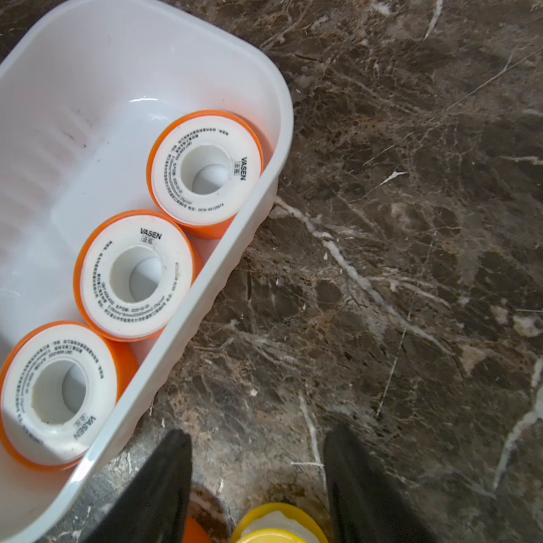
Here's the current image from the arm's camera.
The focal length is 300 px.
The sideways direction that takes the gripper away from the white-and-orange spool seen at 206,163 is right.
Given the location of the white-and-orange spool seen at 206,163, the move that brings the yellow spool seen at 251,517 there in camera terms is 3.0 cm left, 18.9 cm up and 3.1 cm forward.
